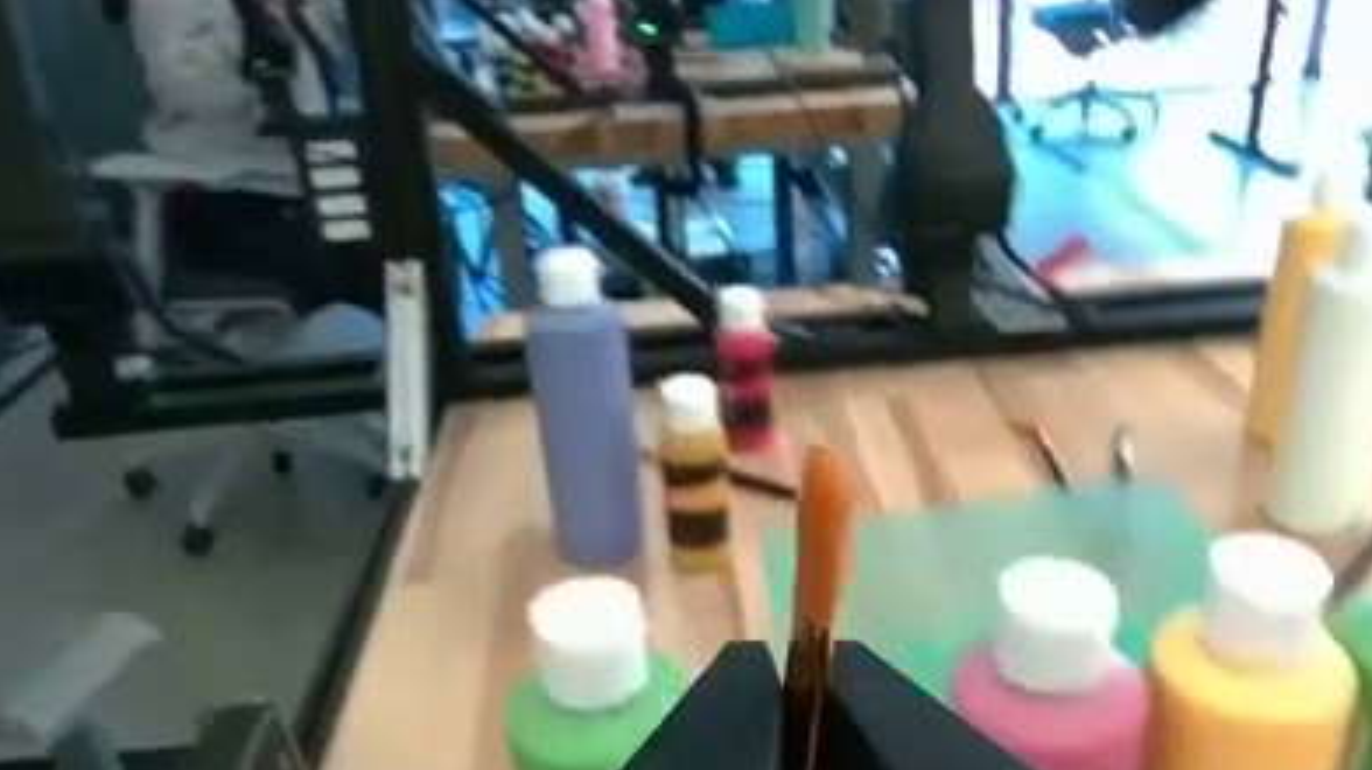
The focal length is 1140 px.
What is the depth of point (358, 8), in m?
0.685
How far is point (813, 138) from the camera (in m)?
1.766
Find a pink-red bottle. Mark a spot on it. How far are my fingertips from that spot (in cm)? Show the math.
Where the fingertips would meet: at (822, 700), depth ≈ 10.9 cm
Pink-red bottle: at (743, 334), depth ≈ 68.2 cm
Forward = object depth − fingertip depth = 68.2 − 10.9 = 57.3 cm
Right of the fingertips ≈ 0.8 cm
Down from the fingertips ≈ -12.1 cm
Total distance = √(forward² + right² + down²) = √(57.3² + 0.8² + (-12.1)²) = 58.6 cm
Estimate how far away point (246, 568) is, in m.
2.263
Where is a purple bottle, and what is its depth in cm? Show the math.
Position in the image: (572, 337)
Edges: (538, 411), (632, 402)
Apparent size = √((632 − 538)² + (411 − 402)²) = 94 px
Physical size ≈ 4.7 cm
Depth = focal length × physical size / apparent size = 1140 × 4.7 / 94 = 57.0 cm
